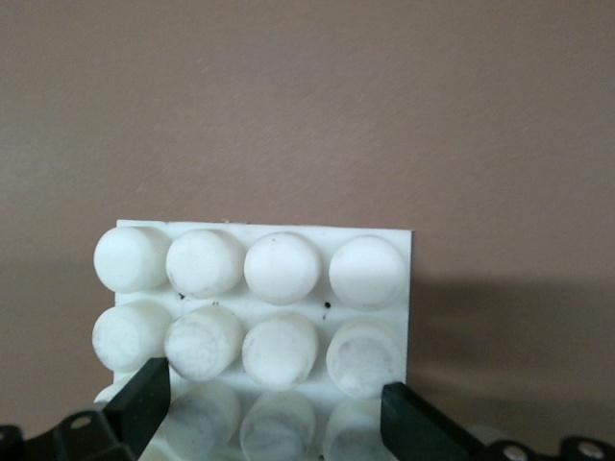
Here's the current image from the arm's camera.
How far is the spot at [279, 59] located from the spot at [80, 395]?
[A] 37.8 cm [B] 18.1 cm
B
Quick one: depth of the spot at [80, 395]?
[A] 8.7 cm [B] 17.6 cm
B
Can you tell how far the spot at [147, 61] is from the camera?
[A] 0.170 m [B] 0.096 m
A
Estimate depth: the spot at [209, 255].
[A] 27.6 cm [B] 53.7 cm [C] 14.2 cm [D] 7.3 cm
C
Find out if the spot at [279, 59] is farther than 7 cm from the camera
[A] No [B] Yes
B
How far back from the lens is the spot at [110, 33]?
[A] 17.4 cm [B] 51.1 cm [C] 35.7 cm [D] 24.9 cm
A
